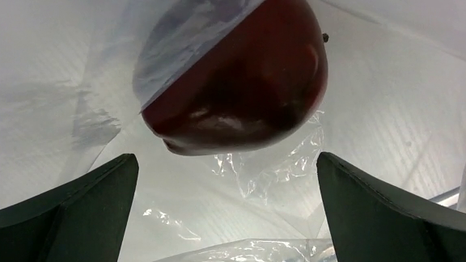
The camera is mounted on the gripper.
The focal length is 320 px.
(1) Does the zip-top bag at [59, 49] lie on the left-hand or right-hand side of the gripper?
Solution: Left.
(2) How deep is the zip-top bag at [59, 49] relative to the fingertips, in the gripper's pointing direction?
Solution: Roughly 0.066 m.
